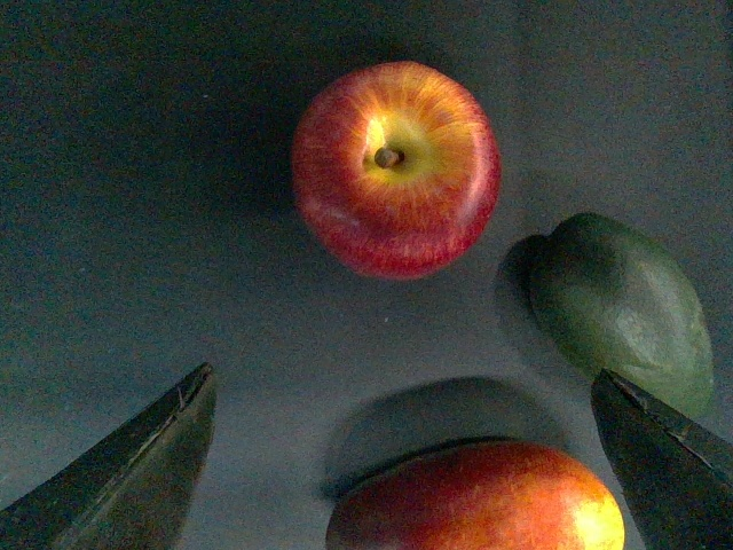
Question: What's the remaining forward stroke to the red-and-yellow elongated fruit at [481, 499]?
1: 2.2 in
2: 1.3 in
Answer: 2

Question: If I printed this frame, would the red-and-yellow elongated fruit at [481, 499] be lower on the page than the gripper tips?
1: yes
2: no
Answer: 1

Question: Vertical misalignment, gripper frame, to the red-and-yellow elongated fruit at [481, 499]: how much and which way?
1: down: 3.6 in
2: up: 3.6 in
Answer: 1

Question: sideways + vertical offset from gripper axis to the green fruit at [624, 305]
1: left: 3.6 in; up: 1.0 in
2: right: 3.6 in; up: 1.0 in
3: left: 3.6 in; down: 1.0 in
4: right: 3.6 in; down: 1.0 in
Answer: 4

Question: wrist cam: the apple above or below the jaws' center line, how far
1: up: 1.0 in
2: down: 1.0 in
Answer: 1

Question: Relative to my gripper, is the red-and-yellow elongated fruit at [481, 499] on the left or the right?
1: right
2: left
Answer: 1

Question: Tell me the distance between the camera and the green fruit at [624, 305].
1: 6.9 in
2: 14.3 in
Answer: 1

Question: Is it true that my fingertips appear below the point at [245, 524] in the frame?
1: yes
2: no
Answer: 2

